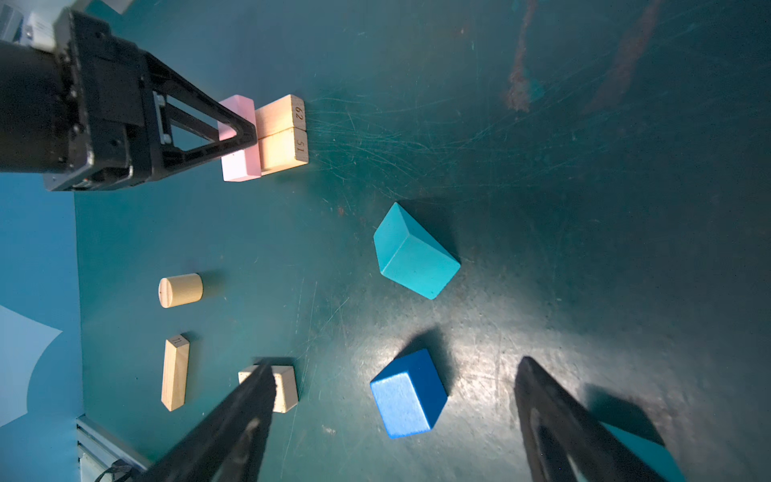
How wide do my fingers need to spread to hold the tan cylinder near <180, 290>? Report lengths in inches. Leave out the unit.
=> 1
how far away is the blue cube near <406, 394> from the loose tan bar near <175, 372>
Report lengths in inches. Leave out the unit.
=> 12
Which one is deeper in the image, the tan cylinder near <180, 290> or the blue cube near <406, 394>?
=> tan cylinder
